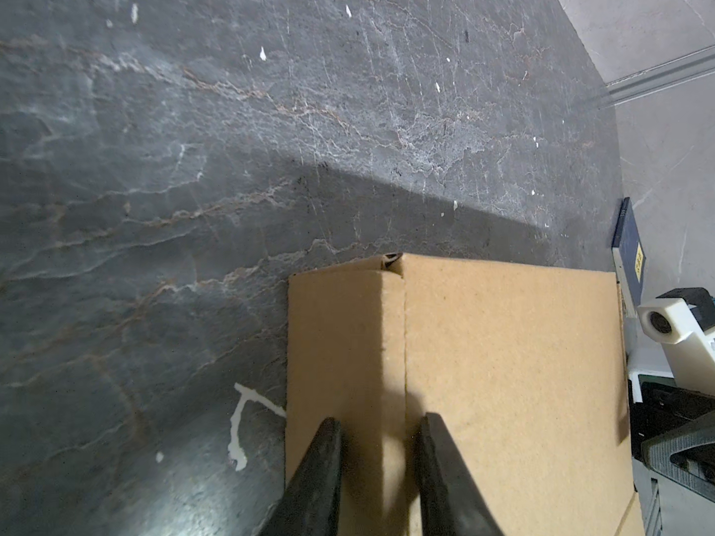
Operator: Tell me the distance between the camera and the spot at (136,7). In m, please.
Robot: 0.099
Operator: Please report the distance between the lens and the spot at (184,215). In m, please.
Robot: 0.106
Operator: Tell me the distance between the camera and the spot at (709,137). In m, please.
Robot: 0.565
